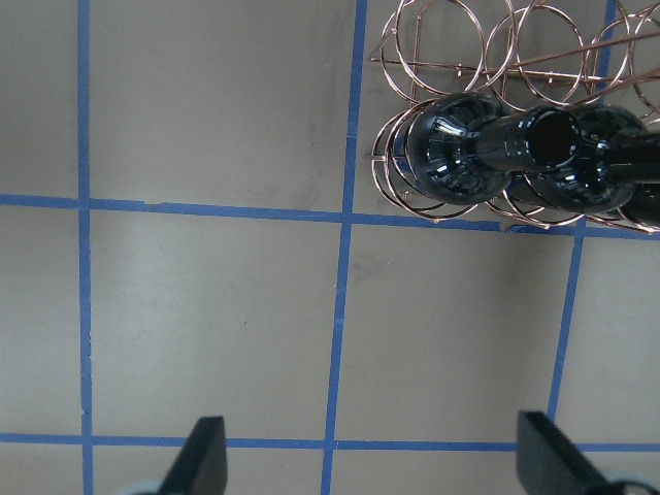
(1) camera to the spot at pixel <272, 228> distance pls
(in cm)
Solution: The depth is 46.0 cm.
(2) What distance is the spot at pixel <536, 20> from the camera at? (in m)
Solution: The camera is 0.444 m from the spot at pixel <536, 20>.
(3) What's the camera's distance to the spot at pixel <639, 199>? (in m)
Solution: Somewhere near 0.343 m.
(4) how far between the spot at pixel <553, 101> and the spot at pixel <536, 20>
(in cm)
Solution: Estimated: 7.6 cm.
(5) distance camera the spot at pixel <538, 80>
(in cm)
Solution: The spot at pixel <538, 80> sits about 45.4 cm away.
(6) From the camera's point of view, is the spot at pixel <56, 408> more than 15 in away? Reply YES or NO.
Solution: YES.
